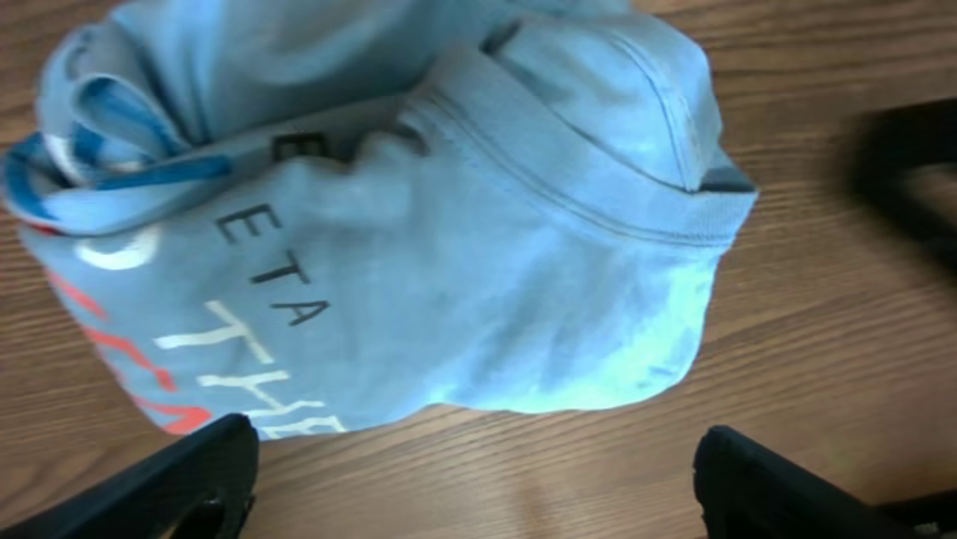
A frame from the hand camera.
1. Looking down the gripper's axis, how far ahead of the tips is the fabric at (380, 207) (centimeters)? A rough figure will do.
Around 6 cm.
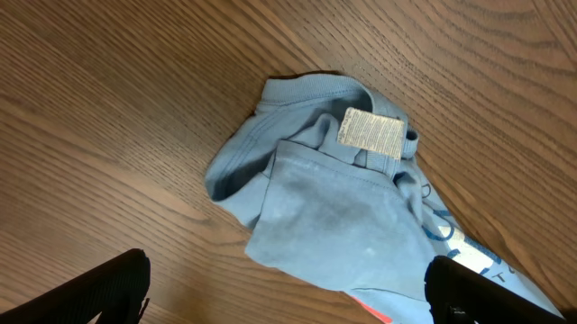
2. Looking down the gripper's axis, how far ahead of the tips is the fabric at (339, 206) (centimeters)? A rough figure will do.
Around 12 cm.
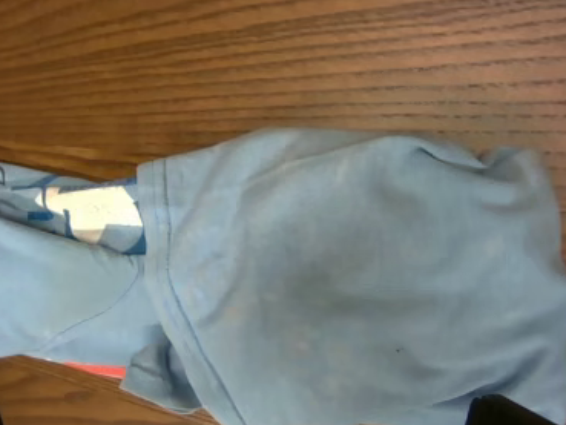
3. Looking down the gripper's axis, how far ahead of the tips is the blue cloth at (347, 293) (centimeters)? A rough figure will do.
Around 14 cm.
